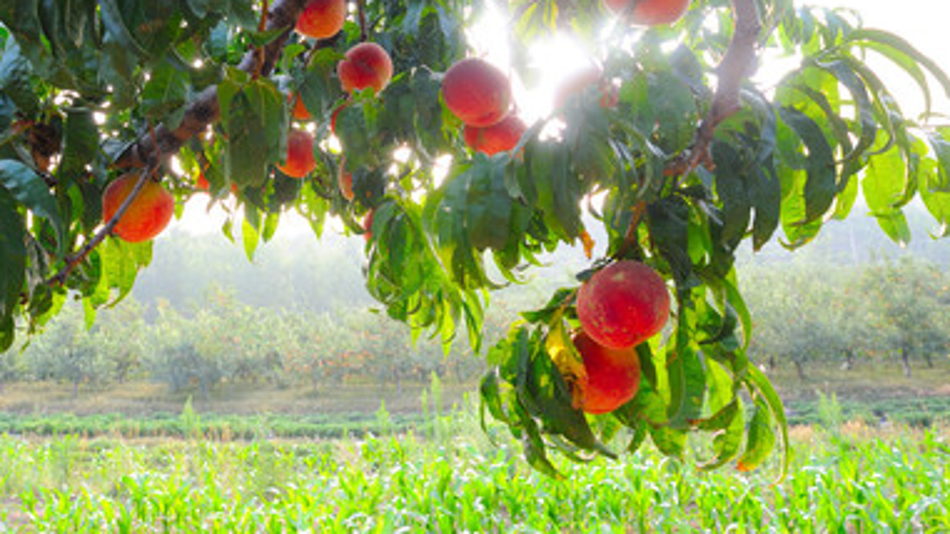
### Tell me the distance from the camera to the ripe peach at pixel (624, 305). Answer in inches.
around 31.4in

### Who's closer to the camera, the surface at (549, 155) or the surface at (372, 101)?
the surface at (549, 155)

### Estimate how far from the lens the surface at (674, 103) is. Answer in inches.
around 29.6in

### I'd like the distance from the camera to the surface at (415, 265). Answer in inches.
around 41.4in

### What's the spatial distance between the surface at (674, 103) and the ripe peach at pixel (624, 305), in inches?
around 7.0in

